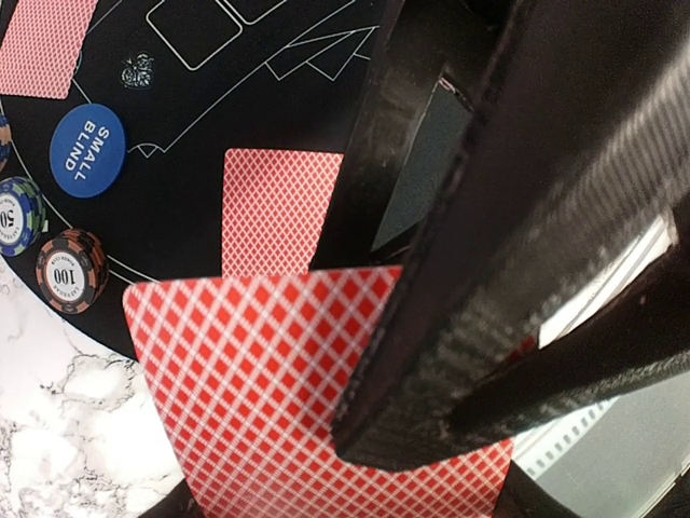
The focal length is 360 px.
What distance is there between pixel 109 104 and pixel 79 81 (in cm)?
2.6

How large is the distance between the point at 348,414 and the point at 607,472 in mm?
442

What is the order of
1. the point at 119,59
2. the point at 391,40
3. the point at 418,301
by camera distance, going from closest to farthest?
the point at 418,301, the point at 391,40, the point at 119,59

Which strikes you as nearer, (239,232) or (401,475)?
(401,475)

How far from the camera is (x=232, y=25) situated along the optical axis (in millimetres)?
145

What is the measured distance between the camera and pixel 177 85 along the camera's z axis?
0.148m

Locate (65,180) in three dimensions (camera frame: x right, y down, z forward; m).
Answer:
(-0.148, -0.044, 0.145)

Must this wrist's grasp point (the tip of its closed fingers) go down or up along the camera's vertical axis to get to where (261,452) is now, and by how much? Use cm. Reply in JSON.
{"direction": "up", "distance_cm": 2.0}

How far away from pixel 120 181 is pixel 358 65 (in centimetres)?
13.2

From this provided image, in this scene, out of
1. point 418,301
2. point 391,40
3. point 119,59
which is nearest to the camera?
point 418,301

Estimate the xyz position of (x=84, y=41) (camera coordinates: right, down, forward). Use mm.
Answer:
(-141, -119, 131)

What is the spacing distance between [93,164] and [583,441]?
1.410 ft

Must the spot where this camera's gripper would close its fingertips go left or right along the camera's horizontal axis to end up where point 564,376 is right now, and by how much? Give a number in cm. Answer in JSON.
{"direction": "right", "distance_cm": 3.0}

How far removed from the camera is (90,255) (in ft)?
0.482

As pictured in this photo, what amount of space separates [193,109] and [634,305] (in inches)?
7.12

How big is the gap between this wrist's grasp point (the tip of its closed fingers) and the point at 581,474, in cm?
34.9

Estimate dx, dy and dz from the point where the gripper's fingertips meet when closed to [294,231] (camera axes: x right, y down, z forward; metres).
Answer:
(-0.029, -0.070, 0.083)

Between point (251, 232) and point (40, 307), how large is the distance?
0.146m

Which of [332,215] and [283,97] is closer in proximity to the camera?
[332,215]

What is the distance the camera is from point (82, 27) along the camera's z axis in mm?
127

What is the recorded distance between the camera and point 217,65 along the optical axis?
14.9 cm

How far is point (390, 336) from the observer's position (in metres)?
0.042

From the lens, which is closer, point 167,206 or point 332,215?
point 332,215

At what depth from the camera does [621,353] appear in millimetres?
42

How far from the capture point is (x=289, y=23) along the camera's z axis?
14.9 cm

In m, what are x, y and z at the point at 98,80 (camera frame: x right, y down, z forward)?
(-0.130, -0.095, 0.138)

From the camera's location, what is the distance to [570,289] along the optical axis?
2.6cm
